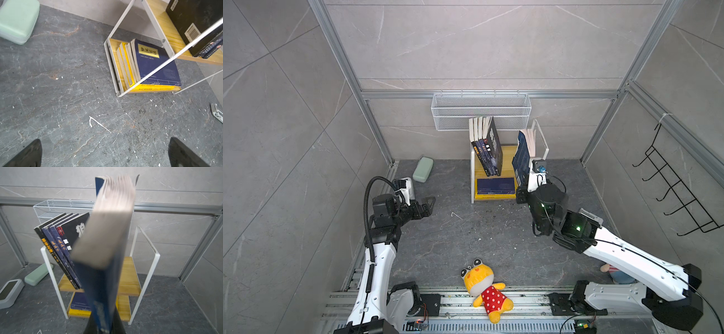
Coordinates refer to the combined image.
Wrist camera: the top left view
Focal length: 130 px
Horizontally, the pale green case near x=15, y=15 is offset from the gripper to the left.
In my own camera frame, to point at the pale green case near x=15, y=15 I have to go up.
